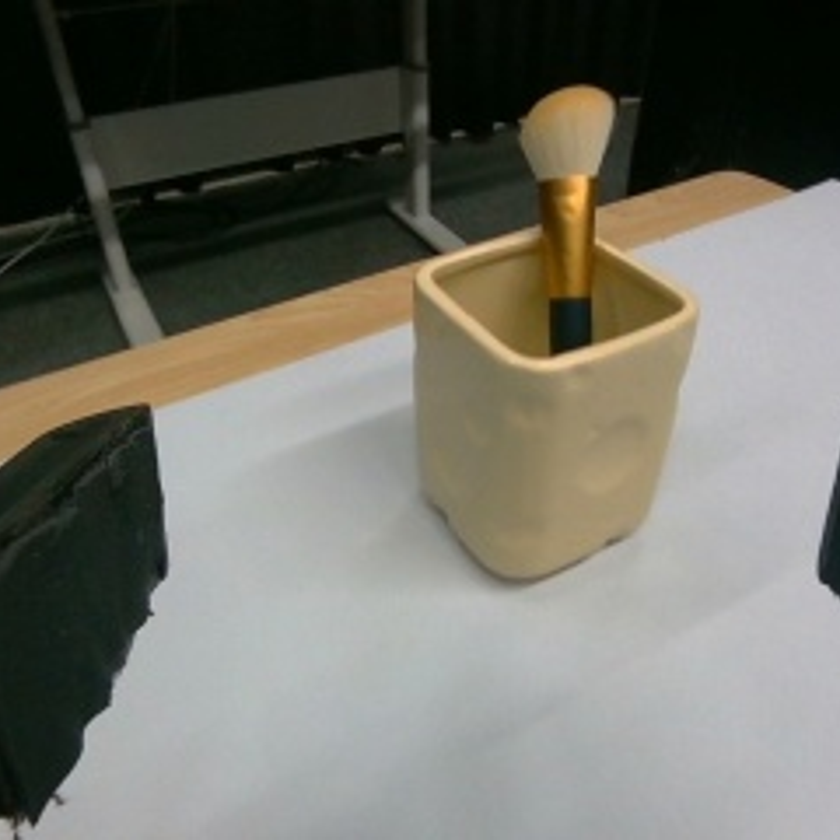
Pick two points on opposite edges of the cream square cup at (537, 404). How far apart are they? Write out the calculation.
True size ≈ 9.8 cm
Edges: (418, 404), (677, 404)
Size in the image = 677 − 418 = 259 px
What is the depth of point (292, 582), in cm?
31.3
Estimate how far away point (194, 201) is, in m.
2.10
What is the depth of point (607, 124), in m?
0.29
